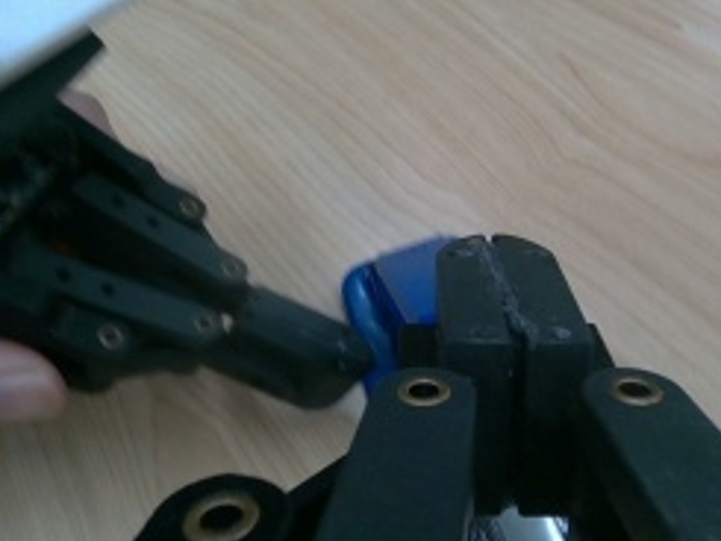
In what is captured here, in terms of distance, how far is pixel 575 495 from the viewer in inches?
2.93

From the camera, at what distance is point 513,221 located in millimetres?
240

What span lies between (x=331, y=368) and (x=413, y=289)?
0.110 feet

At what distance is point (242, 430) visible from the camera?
20.8 centimetres

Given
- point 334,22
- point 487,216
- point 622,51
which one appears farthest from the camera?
point 334,22

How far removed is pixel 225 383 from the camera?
219 mm

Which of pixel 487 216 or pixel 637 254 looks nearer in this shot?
pixel 637 254

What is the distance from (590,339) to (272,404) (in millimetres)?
152

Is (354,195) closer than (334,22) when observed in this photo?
Yes

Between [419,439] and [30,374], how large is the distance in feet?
0.407

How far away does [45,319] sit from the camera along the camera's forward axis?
153 mm

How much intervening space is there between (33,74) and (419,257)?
109 mm

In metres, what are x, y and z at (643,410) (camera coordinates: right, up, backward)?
(0.030, -0.015, -0.065)

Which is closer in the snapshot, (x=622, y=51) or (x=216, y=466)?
(x=216, y=466)

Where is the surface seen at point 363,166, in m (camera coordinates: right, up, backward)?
(0.002, 0.044, -0.268)

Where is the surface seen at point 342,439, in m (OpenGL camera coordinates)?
(-0.005, -0.052, -0.200)

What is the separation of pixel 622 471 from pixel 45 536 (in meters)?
0.191

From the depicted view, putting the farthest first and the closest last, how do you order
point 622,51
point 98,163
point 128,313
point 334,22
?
point 334,22 → point 622,51 → point 98,163 → point 128,313

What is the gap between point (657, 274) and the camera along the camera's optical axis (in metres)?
0.215

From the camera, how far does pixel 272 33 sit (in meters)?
0.336

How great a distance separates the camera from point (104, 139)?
7.36 inches

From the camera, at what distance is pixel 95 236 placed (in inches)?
6.98

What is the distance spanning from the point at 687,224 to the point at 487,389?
0.184 metres
